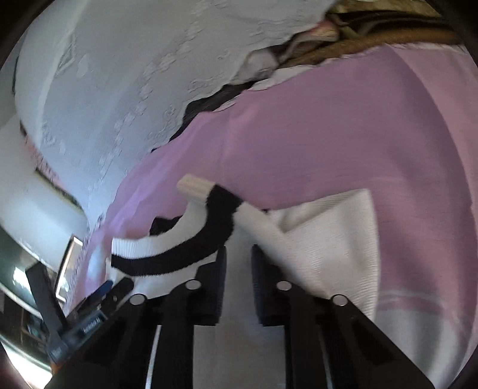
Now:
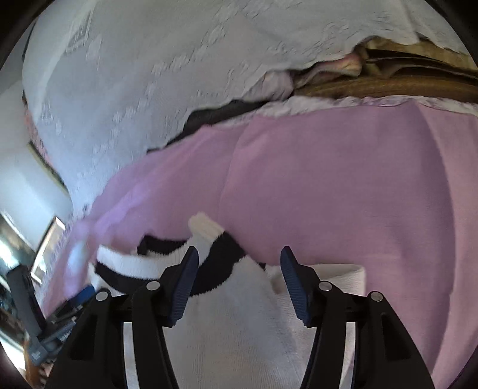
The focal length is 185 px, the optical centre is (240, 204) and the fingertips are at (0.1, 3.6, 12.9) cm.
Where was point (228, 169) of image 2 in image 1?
[224, 140]
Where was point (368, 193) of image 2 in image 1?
[358, 126]
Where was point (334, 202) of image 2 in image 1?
[327, 140]
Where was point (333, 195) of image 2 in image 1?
[325, 135]
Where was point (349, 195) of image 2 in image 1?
[340, 132]
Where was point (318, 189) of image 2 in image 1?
[309, 133]
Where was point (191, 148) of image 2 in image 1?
[191, 134]
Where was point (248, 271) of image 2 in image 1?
[250, 219]
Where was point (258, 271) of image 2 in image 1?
[261, 216]
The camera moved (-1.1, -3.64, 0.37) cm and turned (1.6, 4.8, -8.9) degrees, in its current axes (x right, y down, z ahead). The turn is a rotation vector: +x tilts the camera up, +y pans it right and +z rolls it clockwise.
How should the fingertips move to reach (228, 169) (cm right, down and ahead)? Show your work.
In image 1: (224, 140)
Lens distortion: too large to triangulate
Depth ≈ 22.0 cm
Right of the camera = (x - centre x) * depth / focal length = (228 - 240) * 22.0 / 185 = -1.4 cm
Down from the camera = (y - centre y) * depth / focal length = (169 - 204) * 22.0 / 185 = -4.2 cm
Offset = (right, down, depth) - fingertips = (-1.4, -4.2, 22.0) - (0.1, 3.6, 12.9) = (-1.5, -7.8, 9.1) cm
Between the fingers? no
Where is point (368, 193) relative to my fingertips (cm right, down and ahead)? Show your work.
In image 1: (358, 126)
Lens distortion: too large to triangulate
Depth ≈ 12.3 cm
Right of the camera ≈ 10.4 cm
Down from the camera ≈ -0.9 cm
Offset = (right, down, depth) - fingertips = (10.4, -0.9, 12.3) - (0.1, 3.6, 12.9) = (10.3, -4.5, -0.6) cm
Between the fingers? no
